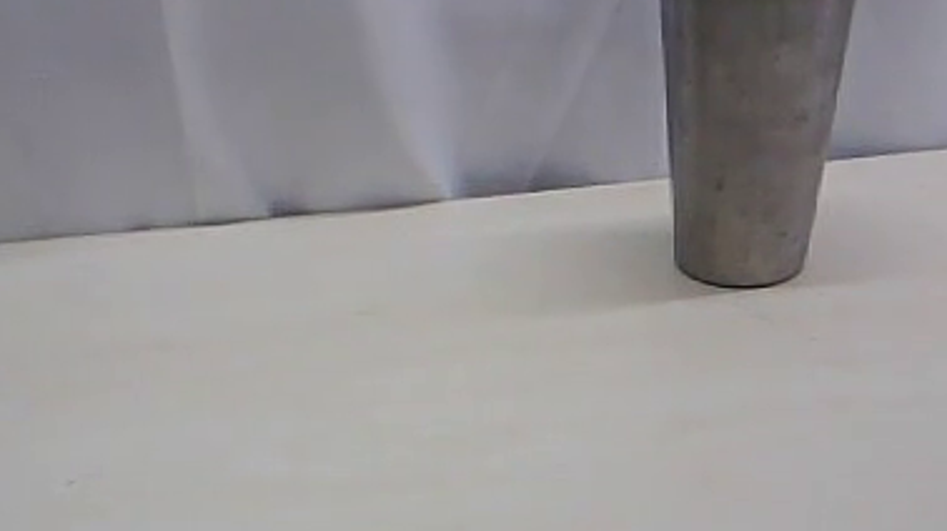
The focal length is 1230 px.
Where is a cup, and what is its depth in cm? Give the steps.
Pixel: (762, 98)
Endpoints: (665, 107), (835, 107)
Span in pixels = 835 − 665 = 170 px
Actual span ≈ 7.1 cm
Depth = focal length × actual span ÷ span in pixels = 1230 × 7.1 ÷ 170 = 51.4 cm
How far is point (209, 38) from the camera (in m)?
0.62
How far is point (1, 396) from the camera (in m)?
0.52
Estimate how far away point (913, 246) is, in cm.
58.9
